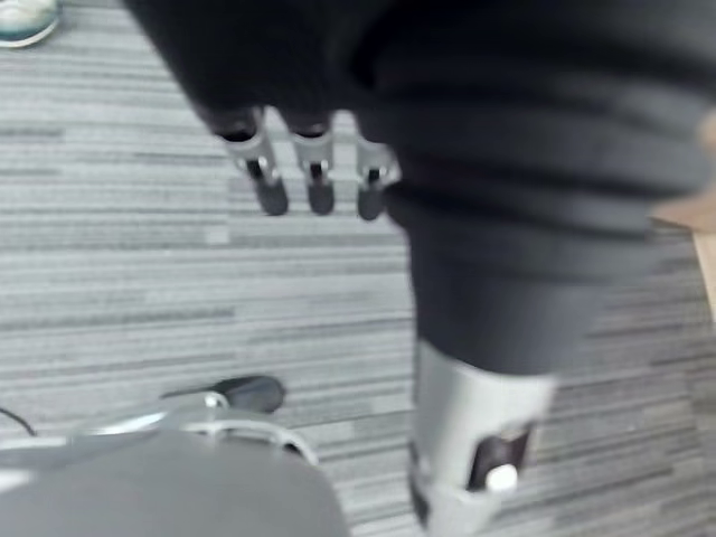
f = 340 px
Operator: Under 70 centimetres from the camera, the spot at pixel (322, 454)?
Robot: yes
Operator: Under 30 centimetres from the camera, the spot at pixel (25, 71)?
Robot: no
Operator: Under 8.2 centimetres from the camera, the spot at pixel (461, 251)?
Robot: yes
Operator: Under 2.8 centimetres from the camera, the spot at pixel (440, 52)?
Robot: no
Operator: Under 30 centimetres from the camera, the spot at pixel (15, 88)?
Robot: no
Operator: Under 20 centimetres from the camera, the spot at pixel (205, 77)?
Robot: yes
